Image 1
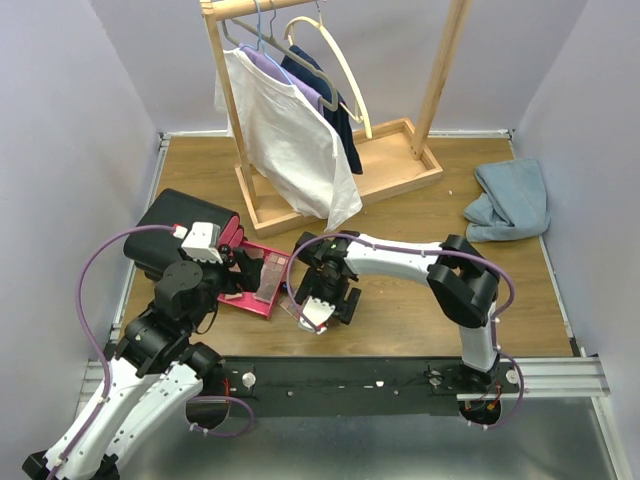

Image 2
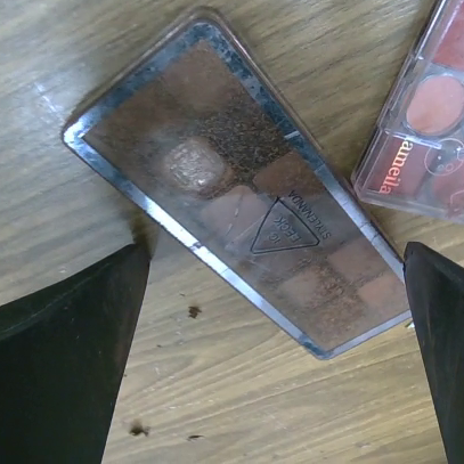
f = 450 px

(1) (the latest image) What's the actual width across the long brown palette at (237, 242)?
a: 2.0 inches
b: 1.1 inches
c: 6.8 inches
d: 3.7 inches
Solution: a
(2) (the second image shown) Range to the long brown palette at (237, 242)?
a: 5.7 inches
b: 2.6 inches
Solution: a
